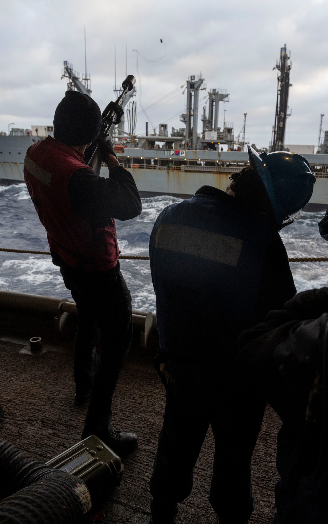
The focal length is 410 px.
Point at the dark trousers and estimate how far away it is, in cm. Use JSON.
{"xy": [106, 329], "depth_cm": 203.4}
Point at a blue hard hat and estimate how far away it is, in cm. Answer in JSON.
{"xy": [284, 180], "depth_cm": 145.4}
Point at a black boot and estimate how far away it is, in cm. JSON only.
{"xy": [115, 439], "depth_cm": 209.0}
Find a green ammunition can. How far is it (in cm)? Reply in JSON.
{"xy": [91, 465], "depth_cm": 181.5}
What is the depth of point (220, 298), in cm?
135.2
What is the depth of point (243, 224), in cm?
132.9
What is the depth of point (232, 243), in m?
1.322
